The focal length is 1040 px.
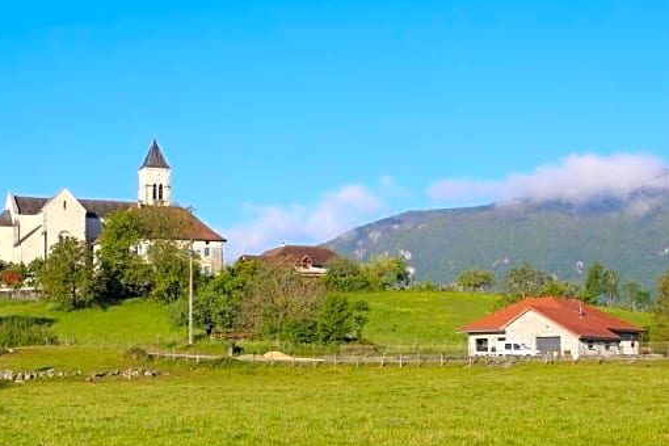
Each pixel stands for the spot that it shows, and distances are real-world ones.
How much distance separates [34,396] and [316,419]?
15873 mm

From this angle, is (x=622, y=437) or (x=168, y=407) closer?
(x=622, y=437)

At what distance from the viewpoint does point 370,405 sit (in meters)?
32.7

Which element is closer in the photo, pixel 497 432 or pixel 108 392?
pixel 497 432

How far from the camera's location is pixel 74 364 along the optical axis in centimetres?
6534

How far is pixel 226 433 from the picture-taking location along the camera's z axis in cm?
2319

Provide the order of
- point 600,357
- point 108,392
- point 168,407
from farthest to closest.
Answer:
point 600,357 > point 108,392 > point 168,407

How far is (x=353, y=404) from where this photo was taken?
110 ft

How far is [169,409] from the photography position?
30.4m

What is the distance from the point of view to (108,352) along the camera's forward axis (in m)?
73.2

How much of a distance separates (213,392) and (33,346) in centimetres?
4006

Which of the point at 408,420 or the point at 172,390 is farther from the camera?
the point at 172,390

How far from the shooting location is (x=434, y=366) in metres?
64.5

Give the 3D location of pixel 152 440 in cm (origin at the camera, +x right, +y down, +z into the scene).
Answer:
(-386, 461, 2186)

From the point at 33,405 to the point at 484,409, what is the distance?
45.1 feet

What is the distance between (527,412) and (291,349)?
49.1 metres

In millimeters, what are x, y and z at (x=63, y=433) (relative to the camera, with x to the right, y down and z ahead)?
(-5993, 4665, 22679)

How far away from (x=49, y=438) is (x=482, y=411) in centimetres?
1312

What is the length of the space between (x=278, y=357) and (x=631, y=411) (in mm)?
43887

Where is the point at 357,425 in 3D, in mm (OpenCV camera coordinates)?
(552, 4950, 25421)

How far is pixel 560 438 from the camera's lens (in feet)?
75.0

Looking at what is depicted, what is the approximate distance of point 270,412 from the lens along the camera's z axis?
29170mm

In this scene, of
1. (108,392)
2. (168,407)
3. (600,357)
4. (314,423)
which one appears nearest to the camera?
(314,423)
